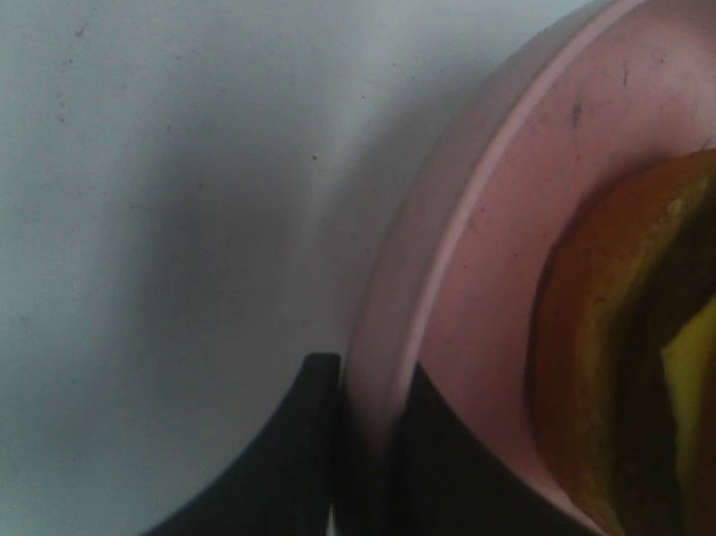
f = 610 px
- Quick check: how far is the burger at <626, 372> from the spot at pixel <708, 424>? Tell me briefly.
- Around 0.6 inches.
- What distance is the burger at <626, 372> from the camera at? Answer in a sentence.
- The camera is 4.7 inches from the burger at <626, 372>.
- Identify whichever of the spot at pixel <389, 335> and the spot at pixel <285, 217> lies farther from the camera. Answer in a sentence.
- My answer is the spot at pixel <285, 217>.
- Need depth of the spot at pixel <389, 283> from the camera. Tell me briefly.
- Estimated at 3.6 inches.
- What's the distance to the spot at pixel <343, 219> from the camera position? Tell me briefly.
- About 7.6 inches.
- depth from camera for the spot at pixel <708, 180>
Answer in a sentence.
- That's 4.9 inches.
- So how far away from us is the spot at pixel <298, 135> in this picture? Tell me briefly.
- Roughly 7.2 inches.
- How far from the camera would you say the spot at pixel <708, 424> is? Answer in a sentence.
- I'd estimate 4.3 inches.
